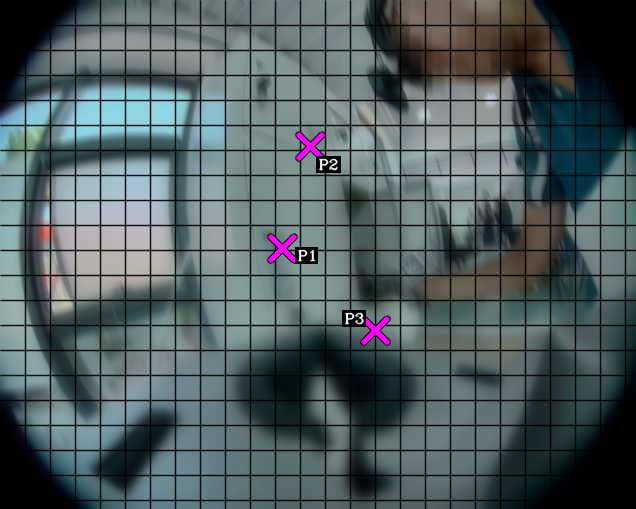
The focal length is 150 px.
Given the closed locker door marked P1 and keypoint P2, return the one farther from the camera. Keypoint P2
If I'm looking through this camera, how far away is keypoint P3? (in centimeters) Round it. 57 cm
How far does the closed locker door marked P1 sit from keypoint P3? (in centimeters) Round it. 56 cm
